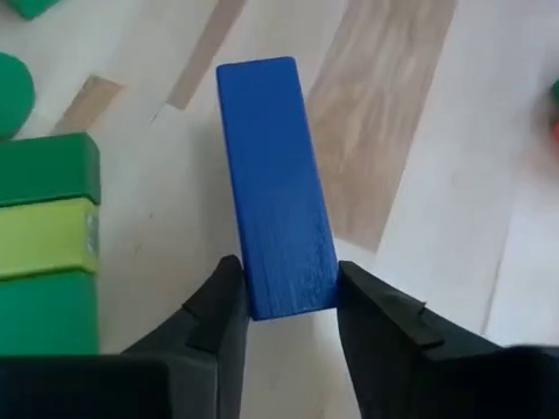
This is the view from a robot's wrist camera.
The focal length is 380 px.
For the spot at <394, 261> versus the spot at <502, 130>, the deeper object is the spot at <502, 130>.
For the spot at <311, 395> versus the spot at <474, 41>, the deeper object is the spot at <474, 41>.
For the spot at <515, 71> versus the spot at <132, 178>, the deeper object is the spot at <515, 71>.
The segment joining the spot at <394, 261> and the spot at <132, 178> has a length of 10.1 centimeters.
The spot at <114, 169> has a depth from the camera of 14.0 centimeters.
